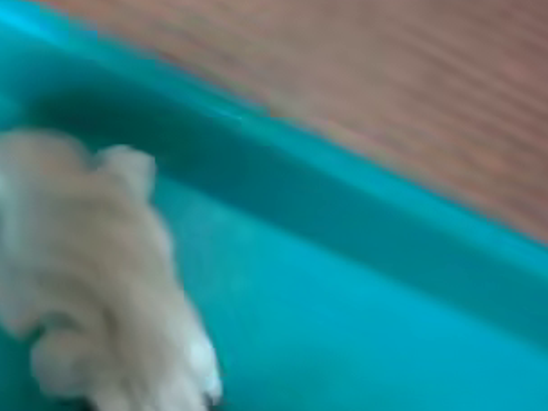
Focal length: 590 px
(1) Can you see whether the wooden table located at (408, 33) or the crumpled white tissue located at (83, 292) is farther from the camera?
Solution: the wooden table
(2) Say the depth of point (415, 51).
Solution: 13.9 cm
(3) Check whether point (361, 330) lies at a greater depth than point (76, 226). Answer yes or no.
Solution: yes
(4) Let me know the depth of point (85, 100).
Solution: 10.7 cm
